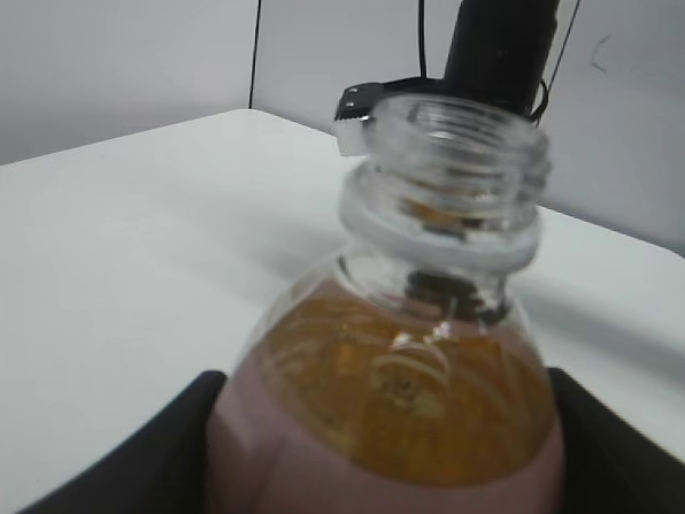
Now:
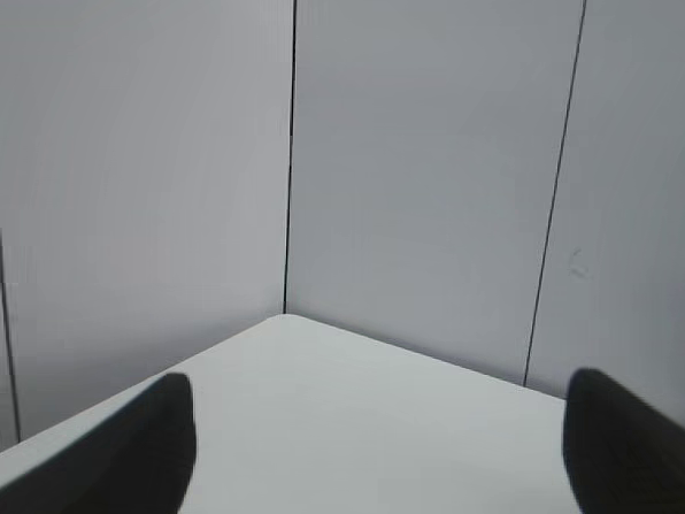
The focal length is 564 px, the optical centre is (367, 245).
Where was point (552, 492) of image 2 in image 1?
[547, 285]
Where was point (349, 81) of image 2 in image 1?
out of view
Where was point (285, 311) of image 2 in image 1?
[251, 106]
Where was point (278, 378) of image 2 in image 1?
[242, 162]
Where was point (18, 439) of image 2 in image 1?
out of view
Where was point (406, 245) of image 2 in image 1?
[400, 27]
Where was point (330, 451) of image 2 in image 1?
[303, 229]
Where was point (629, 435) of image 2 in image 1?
on the gripper
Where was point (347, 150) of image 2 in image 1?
out of view
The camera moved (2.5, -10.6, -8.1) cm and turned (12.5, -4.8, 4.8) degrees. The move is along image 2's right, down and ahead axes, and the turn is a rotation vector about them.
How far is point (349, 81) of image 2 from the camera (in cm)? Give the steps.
Same point in image 1: out of view, so can't triangulate
Depth by eye ≈ 74.6 cm
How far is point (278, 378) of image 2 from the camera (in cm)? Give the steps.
Same point in image 1: (242, 162)
Lens distortion: small
Corrected for the turn = (242, 162) rotated by (-12.5, 4.8, -4.8) degrees = (290, 295)
Parallax in y = 295 − 378 = -83 px
Pixels from centre = 295 − 245 = 50 px
Depth = (focal length × move down − pixels from centre × move ahead) ÷ parallax = (564 × (-10.6) − 50 × (-8.1)) ÷ (-83) = (-5978.4 − (-405)) ÷ (-83) = -5573.4 ÷ (-83) = 67.1 cm
